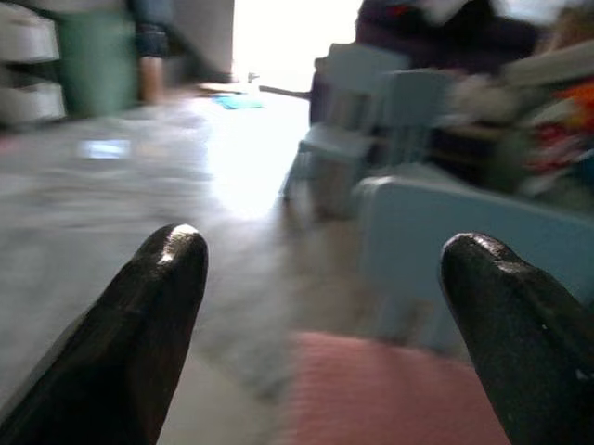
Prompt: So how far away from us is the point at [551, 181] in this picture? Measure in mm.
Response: 1063 millimeters.

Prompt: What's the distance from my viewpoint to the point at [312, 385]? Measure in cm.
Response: 50.0 centimeters.

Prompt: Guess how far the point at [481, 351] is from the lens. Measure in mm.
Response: 81 millimeters.

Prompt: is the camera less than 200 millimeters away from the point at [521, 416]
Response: Yes.

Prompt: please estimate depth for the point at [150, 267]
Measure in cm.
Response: 7.5 centimeters.

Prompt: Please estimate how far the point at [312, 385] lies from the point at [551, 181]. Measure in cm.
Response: 95.6 centimeters.

